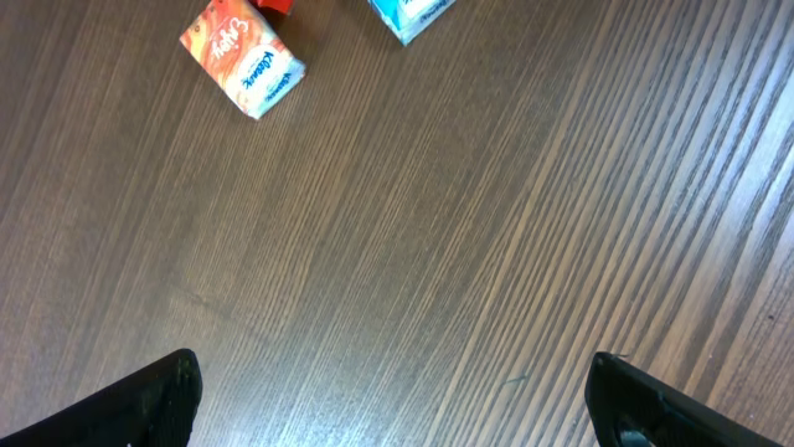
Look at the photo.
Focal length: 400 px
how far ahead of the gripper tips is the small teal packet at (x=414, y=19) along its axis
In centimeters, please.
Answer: About 21 cm
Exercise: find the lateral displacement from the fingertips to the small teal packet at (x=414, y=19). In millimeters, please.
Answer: Right by 12 mm
